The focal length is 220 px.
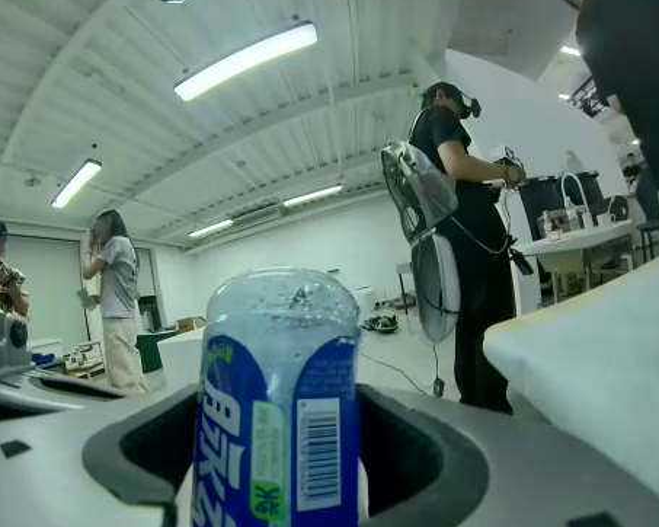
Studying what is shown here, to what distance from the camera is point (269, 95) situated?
6.537 feet

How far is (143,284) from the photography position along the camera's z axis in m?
3.822

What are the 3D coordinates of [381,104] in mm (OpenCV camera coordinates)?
(756, -2042, 2593)

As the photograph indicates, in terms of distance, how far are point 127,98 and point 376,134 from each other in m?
3.273

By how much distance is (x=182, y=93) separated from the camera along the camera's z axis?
1.248 meters

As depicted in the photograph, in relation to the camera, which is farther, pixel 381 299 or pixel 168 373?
pixel 381 299

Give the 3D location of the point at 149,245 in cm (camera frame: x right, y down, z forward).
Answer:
(-410.8, -50.8, 398.7)

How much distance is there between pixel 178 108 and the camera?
64.17 inches

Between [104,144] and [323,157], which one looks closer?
[104,144]

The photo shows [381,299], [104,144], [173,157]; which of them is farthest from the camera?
[381,299]

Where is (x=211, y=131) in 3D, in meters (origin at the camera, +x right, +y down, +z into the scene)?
(-1.313, -1.617, 2.170)

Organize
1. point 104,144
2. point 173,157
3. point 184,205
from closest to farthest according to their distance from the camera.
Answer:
point 104,144, point 173,157, point 184,205

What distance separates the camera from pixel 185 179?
284.3 cm

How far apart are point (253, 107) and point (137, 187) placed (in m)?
2.084

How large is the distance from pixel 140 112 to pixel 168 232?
3.246 metres

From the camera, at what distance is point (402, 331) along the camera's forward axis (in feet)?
9.174

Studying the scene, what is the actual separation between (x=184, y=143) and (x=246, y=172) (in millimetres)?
1247

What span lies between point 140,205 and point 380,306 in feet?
16.924

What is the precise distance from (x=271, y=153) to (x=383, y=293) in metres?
3.564

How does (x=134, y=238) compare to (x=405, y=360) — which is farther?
(x=134, y=238)

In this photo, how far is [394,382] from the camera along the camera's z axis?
4.956ft

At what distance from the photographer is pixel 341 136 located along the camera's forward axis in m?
3.120

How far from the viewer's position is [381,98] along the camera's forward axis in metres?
2.481
